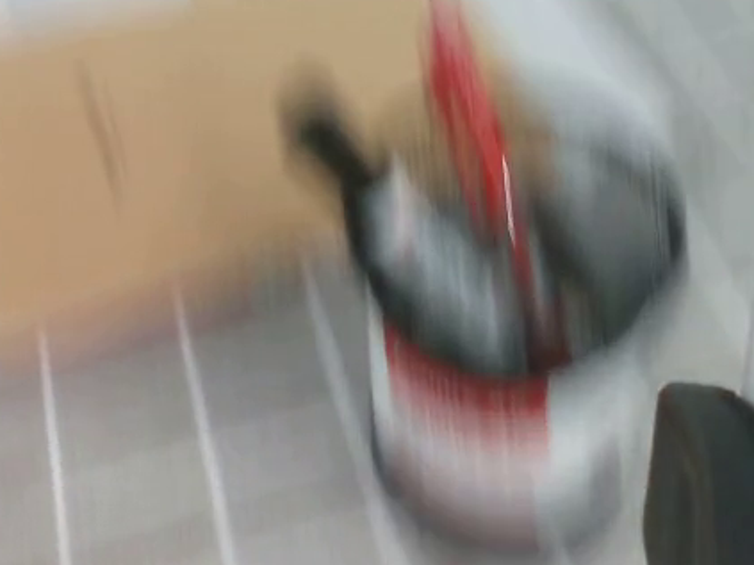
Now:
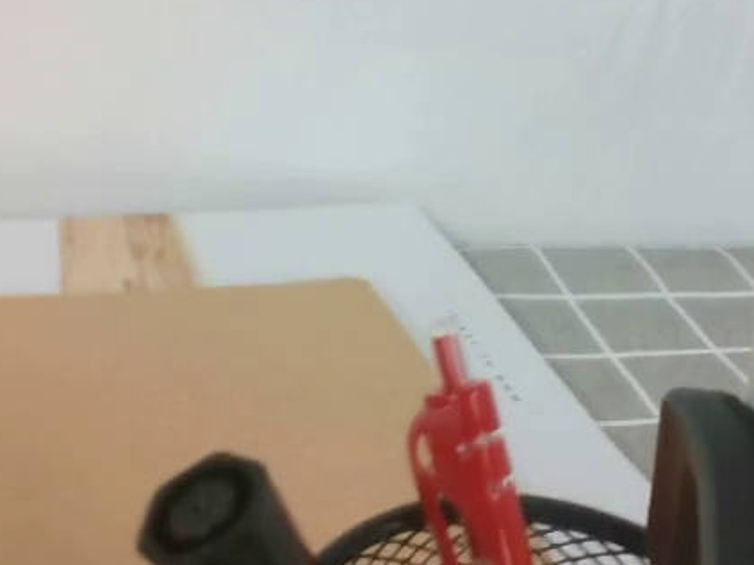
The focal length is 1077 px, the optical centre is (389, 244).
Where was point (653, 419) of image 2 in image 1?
[670, 130]
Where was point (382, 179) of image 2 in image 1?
out of view
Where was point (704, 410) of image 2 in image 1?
on the gripper
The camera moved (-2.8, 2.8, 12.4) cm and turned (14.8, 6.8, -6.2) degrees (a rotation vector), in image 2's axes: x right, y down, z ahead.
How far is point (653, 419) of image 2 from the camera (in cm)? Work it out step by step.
In image 1: (670, 130)
Lens distortion: small
Without the rotation = (670, 130) rotated by (-14.8, -6.8, 6.2) degrees = (534, 433)
Shift in x = 534 - 653 = -119 px
Pixels from centre = 534 - 389 = 145 px
Depth = (focal length * move right - pixels from centre * move ahead) / shift = (1077 * (-2.8) - 145 * 12.4) / (-119) = (-3015.6 - 1798) / (-119) = -4813.6 / (-119) = 40.5 cm
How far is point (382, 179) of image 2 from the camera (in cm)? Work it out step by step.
In image 1: out of view, so can't triangulate
Depth by eye: about 47.3 cm
